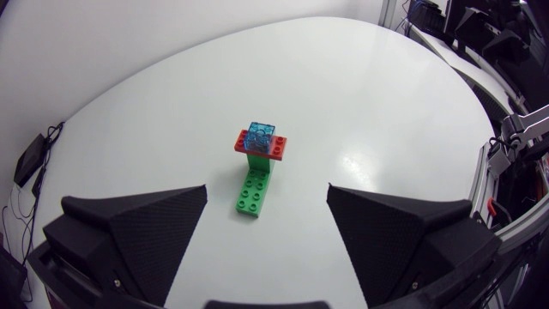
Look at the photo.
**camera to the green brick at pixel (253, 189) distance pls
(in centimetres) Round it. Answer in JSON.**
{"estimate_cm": 26}

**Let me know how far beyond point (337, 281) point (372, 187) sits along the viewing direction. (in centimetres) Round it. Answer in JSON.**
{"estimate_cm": 8}

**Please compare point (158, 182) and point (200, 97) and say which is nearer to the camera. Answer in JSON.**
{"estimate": "point (158, 182)"}

